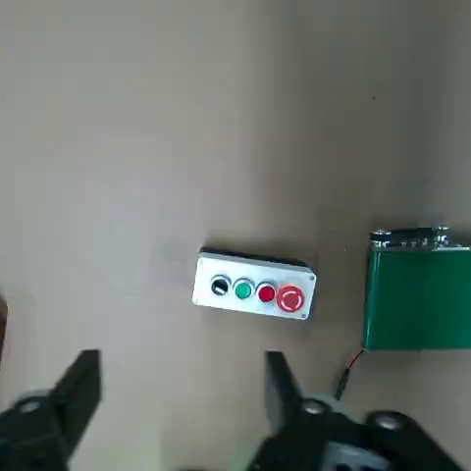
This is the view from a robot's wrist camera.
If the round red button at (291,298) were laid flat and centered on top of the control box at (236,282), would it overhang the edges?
no
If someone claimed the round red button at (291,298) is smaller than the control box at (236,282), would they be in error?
no
